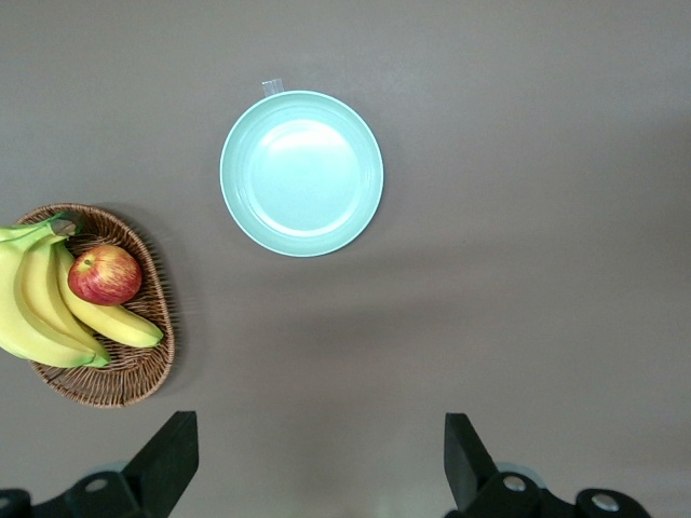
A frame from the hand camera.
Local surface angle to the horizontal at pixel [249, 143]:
21 deg
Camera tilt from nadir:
12 deg
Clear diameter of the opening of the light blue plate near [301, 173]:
0.185 m
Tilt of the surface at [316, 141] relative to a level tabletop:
0 deg
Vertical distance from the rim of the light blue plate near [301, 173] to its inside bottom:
0.018 m
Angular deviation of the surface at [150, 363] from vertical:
63 deg
